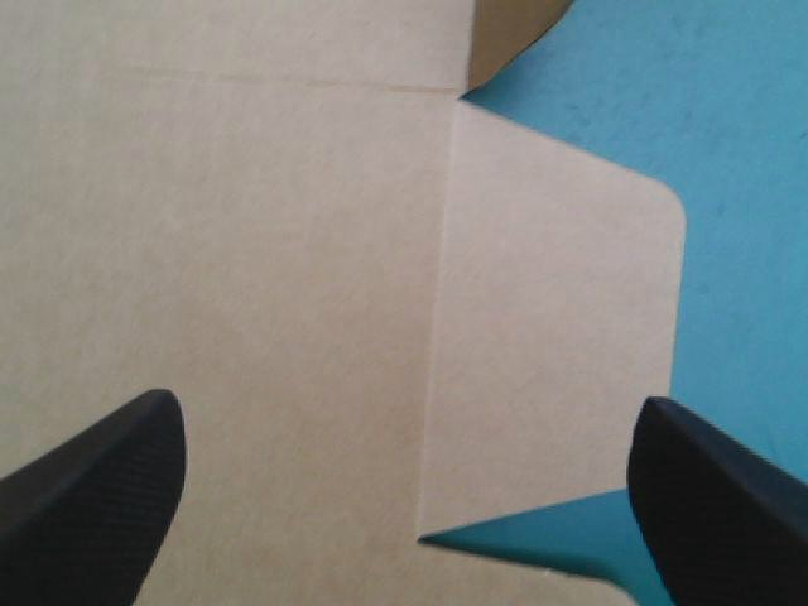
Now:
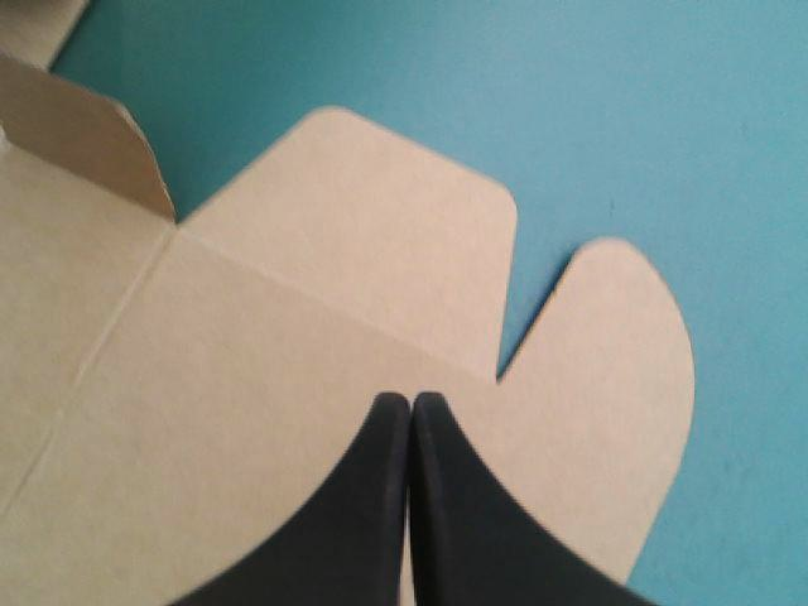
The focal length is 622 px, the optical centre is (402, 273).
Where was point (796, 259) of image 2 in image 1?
out of view
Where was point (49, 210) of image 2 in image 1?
out of view
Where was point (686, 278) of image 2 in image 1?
out of view
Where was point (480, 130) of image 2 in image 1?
out of view
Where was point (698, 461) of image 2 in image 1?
[625, 17]
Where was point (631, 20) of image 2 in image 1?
out of view
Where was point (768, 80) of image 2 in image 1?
out of view
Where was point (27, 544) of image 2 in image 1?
out of view
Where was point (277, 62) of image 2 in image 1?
out of view
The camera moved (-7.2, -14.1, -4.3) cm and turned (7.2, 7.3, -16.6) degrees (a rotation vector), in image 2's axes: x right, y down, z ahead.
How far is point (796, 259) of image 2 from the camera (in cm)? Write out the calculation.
Match in image 1: out of view, so can't triangulate
Depth by eye ≈ 33.6 cm
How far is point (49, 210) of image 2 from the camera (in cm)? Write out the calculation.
Match in image 1: out of view, so can't triangulate
Depth by eye ≈ 31.4 cm
